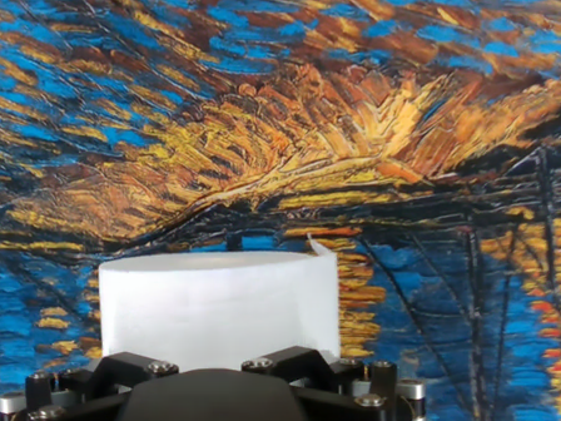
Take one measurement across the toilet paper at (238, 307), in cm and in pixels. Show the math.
True span ≈ 11.2 cm
Edge pixels: (101, 320), (337, 299)
Span in pixels = √((337 − 101)² + (320 − 299)²) = 237 px
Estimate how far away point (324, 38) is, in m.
0.346
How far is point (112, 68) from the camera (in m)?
0.336
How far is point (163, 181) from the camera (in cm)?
34.3
